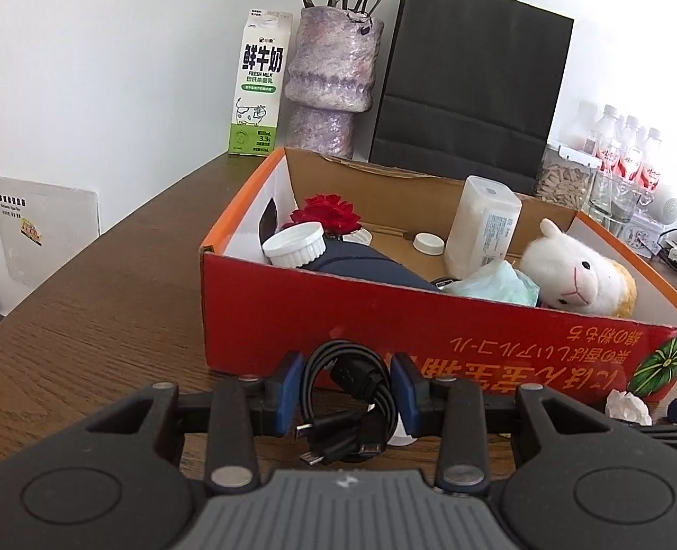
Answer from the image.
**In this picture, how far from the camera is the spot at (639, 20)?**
46.7 centimeters.

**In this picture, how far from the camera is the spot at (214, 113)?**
65.7 centimeters.

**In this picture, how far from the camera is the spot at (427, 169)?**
55.8 centimeters.

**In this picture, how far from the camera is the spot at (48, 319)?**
20.3 centimeters.

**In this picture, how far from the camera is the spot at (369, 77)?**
52.7 centimeters.

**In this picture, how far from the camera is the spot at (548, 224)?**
23.7 centimeters.

